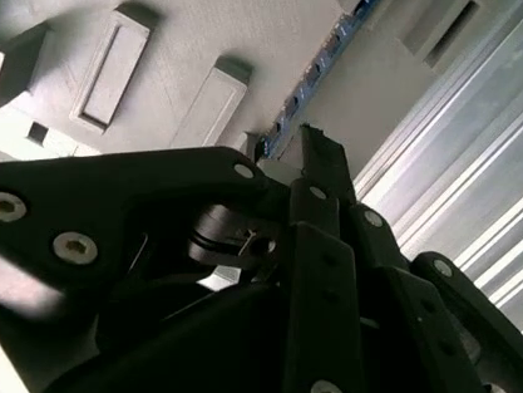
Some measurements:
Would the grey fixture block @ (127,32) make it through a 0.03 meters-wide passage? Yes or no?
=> Yes
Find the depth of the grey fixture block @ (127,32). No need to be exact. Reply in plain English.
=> The distance between the lens and the grey fixture block @ (127,32) is 21 centimeters.
